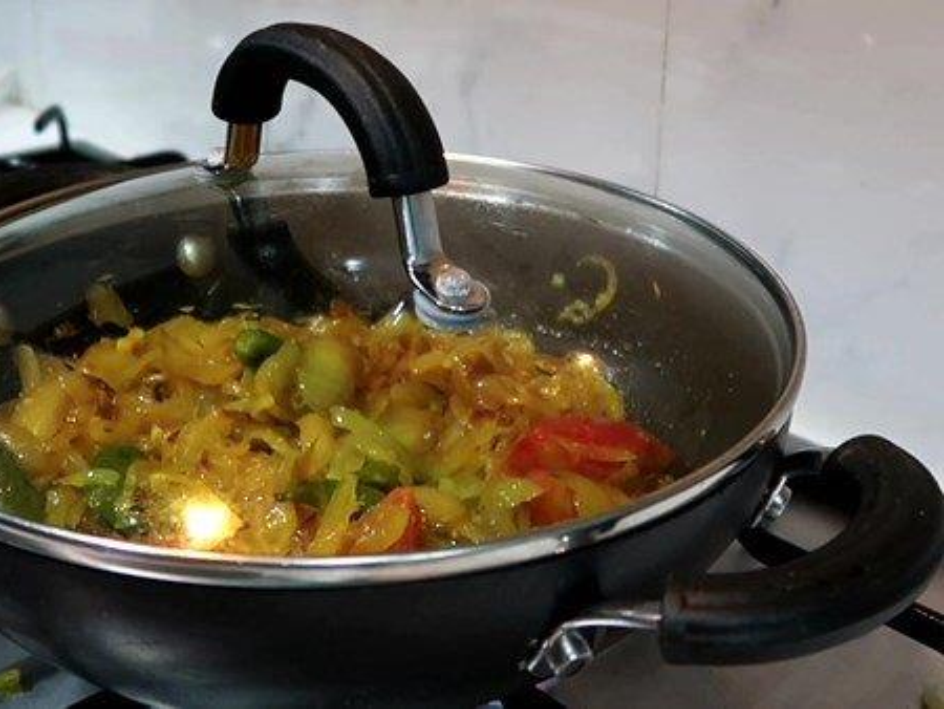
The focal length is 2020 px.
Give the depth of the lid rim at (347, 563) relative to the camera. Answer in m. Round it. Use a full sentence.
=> Relative to the camera, the lid rim at (347, 563) sits at a depth of 0.44 m.
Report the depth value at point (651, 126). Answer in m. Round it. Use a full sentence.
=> Point (651, 126) lies at roughly 0.66 m from the camera.
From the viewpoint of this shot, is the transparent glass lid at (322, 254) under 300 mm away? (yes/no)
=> No.
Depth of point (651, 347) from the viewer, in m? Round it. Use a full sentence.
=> The distance between the lens and point (651, 347) is 0.59 m.
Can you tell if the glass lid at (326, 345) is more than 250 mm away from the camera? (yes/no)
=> Yes.
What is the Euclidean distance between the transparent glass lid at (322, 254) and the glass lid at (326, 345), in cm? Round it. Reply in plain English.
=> Straight-line distance, the transparent glass lid at (322, 254) to the glass lid at (326, 345): 6 cm.
